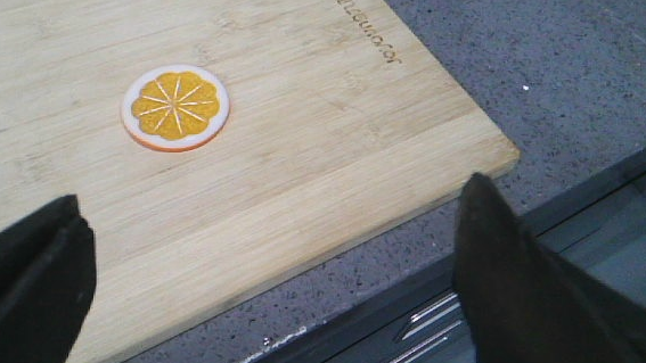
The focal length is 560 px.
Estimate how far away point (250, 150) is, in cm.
29.4
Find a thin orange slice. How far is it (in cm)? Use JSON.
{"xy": [176, 108], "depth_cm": 30.2}
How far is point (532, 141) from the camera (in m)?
0.33
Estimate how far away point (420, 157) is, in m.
0.30
